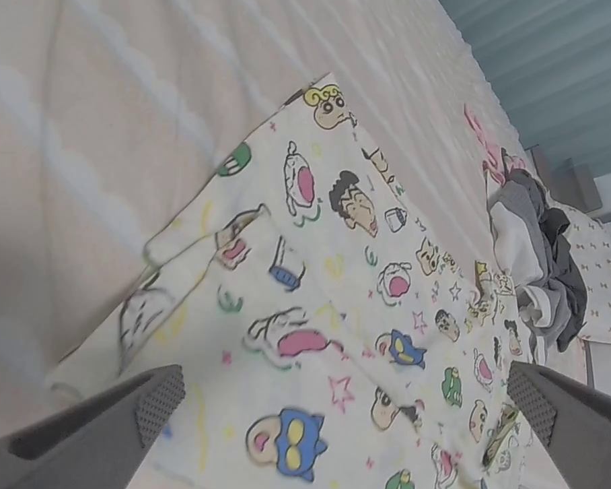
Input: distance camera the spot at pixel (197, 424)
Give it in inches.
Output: 6.0 inches
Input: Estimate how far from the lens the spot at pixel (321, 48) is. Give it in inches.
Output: 13.6 inches
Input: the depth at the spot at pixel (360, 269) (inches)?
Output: 11.4 inches
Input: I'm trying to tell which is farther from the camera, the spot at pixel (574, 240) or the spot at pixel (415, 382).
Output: the spot at pixel (574, 240)
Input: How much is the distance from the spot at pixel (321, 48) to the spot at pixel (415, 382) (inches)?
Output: 13.8 inches
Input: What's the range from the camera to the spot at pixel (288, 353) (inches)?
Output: 8.1 inches
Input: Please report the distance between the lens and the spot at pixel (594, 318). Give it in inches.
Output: 42.0 inches
